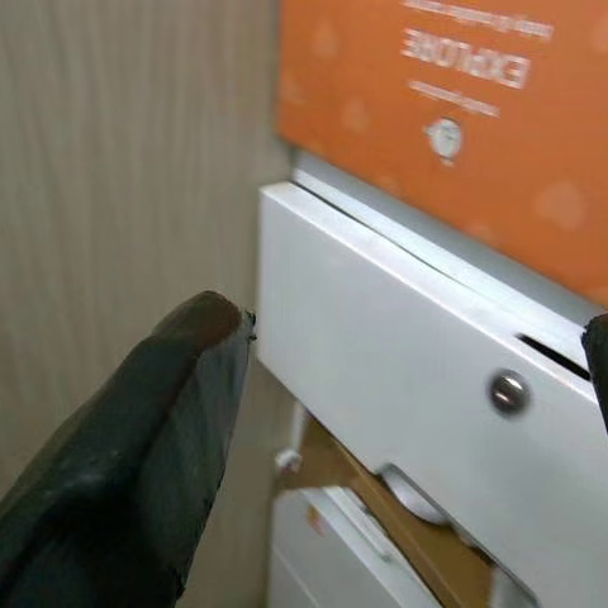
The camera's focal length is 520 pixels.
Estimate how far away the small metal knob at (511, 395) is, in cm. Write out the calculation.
Actual size: about 1.9 cm
Opposite edges: (492, 376), (524, 408)
Size in the image = sqrt((524 - 492)^2 + (408 - 376)^2) = 45 px
Depth = focal length * actual size / size in the image = 520 * 1.9 / 45 = 22.0 cm
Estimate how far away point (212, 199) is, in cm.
31.7
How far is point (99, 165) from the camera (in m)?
0.268
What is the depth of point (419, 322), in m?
0.258
